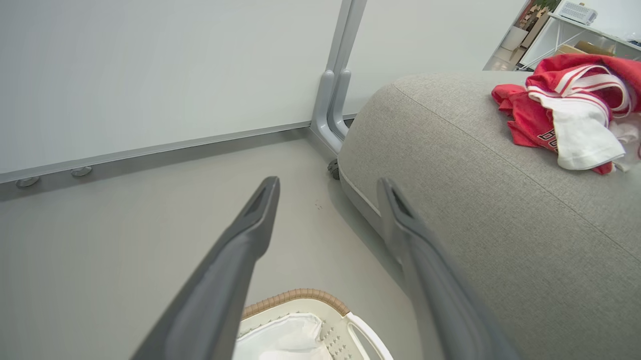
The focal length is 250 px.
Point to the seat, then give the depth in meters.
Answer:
(476, 199), 0.340 meters

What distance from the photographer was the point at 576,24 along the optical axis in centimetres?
269.0

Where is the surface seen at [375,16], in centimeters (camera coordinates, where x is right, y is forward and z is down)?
(14.2, 63.8, -41.0)

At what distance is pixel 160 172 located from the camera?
1.861 ft

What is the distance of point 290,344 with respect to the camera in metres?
0.339

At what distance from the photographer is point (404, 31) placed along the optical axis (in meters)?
0.732

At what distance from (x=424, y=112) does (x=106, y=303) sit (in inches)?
23.26

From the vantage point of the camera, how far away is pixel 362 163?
49.0 centimetres

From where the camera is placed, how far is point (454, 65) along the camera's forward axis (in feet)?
3.407

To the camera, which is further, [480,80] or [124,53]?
[480,80]

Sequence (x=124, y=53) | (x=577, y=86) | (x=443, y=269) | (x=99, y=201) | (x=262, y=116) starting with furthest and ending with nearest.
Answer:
1. (x=262, y=116)
2. (x=99, y=201)
3. (x=124, y=53)
4. (x=577, y=86)
5. (x=443, y=269)

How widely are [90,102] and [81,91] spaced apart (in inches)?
0.91

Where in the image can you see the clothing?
(566, 115)

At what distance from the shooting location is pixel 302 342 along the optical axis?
34.2 centimetres

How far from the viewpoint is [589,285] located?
0.265 m

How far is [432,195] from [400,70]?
620 mm

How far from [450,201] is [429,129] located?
4.55 inches

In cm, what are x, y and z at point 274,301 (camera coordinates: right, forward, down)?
(-5.8, 29.4, 15.9)

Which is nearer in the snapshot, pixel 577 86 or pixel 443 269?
pixel 443 269
